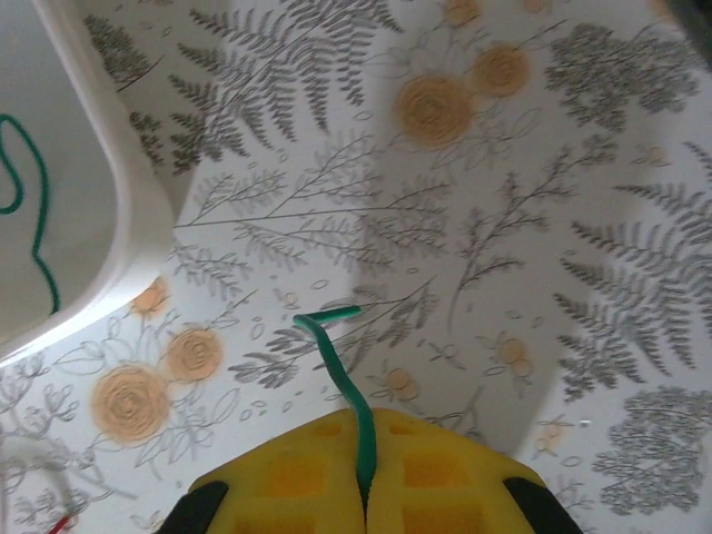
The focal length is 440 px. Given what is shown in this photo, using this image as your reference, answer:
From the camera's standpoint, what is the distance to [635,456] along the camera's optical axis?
209mm

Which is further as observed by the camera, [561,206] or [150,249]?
[561,206]

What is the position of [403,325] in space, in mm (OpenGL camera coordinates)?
(22, -29, -217)

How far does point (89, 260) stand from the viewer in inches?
8.68

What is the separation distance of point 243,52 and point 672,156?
0.750ft

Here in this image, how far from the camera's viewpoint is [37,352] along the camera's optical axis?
221 mm

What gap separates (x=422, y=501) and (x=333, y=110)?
7.93 inches

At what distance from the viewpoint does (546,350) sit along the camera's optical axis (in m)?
0.21

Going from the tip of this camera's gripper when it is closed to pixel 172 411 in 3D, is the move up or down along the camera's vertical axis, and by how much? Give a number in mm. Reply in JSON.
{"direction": "down", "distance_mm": 37}

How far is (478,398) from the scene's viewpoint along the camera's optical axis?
213 millimetres

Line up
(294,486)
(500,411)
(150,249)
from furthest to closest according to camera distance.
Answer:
(500,411) → (150,249) → (294,486)

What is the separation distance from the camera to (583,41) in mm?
224

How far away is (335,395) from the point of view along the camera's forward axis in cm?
21.6

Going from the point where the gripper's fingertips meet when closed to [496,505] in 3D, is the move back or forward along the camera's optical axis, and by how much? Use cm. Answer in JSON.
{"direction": "back", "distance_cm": 3.6}

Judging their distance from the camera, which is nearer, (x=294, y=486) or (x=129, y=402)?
(x=294, y=486)

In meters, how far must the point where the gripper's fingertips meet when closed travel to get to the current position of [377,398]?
0.12

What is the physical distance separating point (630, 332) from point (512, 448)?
8.2 centimetres

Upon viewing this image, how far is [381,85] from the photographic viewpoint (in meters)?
0.23

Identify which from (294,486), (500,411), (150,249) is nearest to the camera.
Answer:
(294,486)

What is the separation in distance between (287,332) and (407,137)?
4.59 inches

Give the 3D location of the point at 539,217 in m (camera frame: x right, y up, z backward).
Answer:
(0.091, 0.025, -0.218)

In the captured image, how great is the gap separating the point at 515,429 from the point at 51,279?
0.806 ft

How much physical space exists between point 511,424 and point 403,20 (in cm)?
21.4

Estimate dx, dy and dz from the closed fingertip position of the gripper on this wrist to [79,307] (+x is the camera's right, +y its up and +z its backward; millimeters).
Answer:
(-103, 21, -63)

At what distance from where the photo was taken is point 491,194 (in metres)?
0.22

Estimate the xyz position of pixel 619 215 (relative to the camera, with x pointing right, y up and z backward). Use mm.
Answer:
(131, 26, -217)

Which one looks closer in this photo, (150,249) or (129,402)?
(150,249)
